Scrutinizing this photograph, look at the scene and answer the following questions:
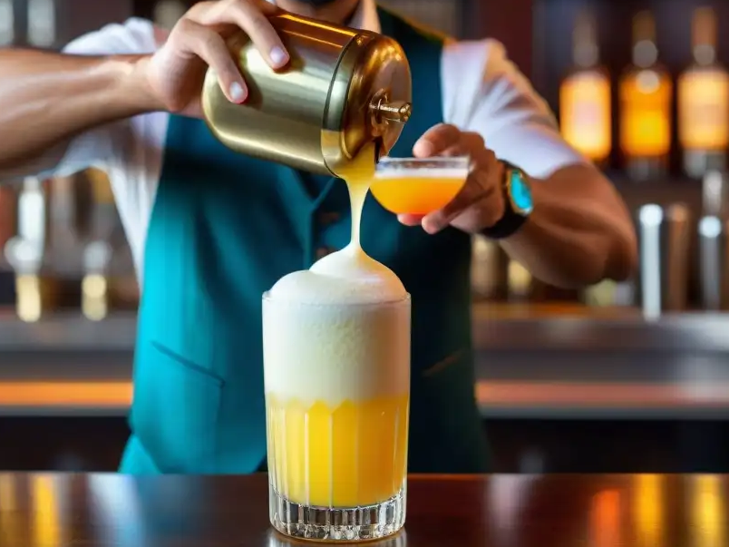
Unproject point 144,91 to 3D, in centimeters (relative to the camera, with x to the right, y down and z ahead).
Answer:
(-22, -18, 113)

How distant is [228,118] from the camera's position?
992 mm

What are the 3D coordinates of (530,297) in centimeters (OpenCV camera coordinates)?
(47, 7, 321)

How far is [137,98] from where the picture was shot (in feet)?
3.80

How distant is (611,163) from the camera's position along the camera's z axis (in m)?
3.53

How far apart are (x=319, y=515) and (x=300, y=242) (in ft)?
2.09

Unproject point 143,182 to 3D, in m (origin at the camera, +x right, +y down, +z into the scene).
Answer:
(-0.29, -0.12, 1.51)

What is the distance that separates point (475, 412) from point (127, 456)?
1.54ft

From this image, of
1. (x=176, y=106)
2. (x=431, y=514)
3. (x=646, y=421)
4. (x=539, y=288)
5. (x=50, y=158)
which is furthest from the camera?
(x=539, y=288)

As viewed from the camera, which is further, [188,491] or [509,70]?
[509,70]

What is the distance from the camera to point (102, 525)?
887mm

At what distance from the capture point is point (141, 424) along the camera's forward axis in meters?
1.46

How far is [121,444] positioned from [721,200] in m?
1.77

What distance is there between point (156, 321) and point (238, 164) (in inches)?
9.0

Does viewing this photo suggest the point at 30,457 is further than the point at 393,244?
Yes

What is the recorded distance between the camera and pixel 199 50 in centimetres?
97

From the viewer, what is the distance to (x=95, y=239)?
310cm

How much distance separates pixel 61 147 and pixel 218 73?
1.64ft

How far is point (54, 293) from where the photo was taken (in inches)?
111

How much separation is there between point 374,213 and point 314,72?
1.93 ft

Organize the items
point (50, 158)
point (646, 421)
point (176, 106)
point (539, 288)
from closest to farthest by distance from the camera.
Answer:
point (176, 106), point (50, 158), point (646, 421), point (539, 288)

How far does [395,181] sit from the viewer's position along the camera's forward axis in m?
1.16

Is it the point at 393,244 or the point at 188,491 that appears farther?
the point at 393,244
